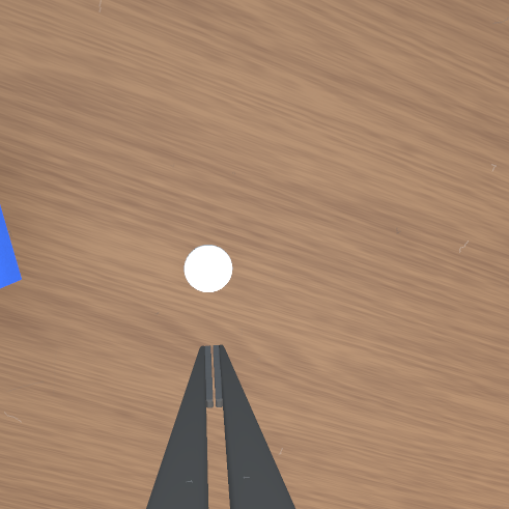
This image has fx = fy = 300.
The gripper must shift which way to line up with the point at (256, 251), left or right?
Should be right.
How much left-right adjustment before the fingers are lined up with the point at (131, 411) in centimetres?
About 3.9 centimetres left.
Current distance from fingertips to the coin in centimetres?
The gap is 3.5 centimetres.
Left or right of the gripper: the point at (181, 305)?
I'm going with left.
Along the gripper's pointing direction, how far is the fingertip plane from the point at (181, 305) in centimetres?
That'd be 2.8 centimetres.
